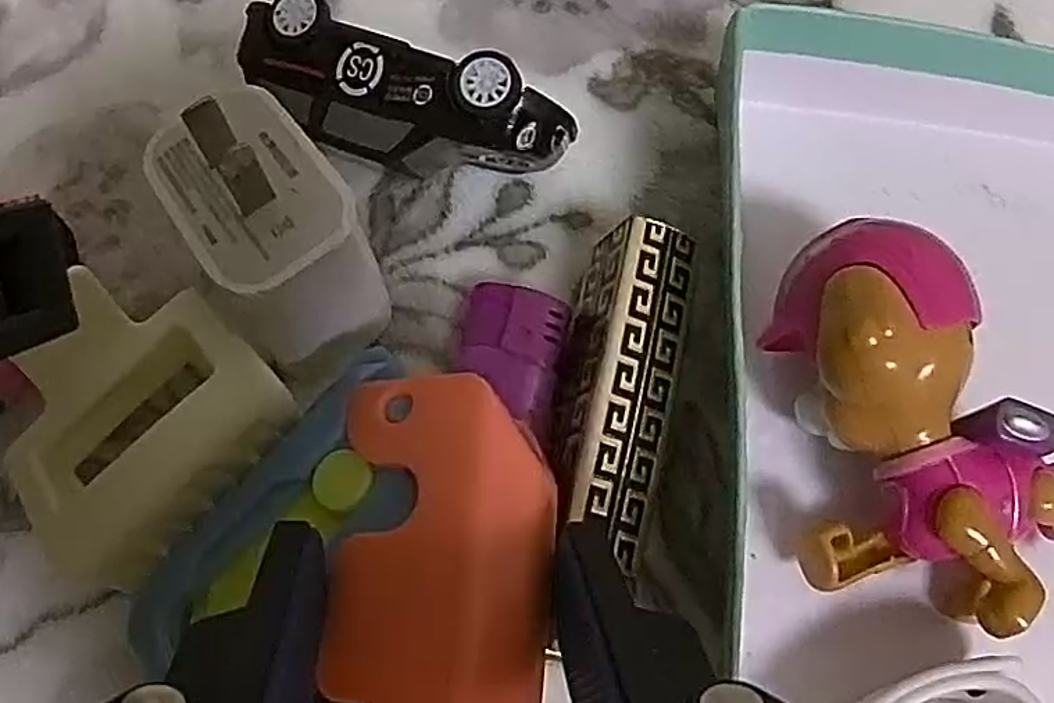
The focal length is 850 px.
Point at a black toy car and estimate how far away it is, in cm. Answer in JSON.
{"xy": [407, 82], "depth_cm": 16.2}
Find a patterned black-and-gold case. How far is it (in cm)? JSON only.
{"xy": [628, 375], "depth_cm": 14.6}
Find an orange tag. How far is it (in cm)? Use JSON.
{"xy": [447, 567], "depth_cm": 11.2}
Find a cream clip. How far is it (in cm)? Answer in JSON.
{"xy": [143, 428], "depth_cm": 14.5}
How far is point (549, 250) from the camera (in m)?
0.176
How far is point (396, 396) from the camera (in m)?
0.129
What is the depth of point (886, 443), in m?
0.127
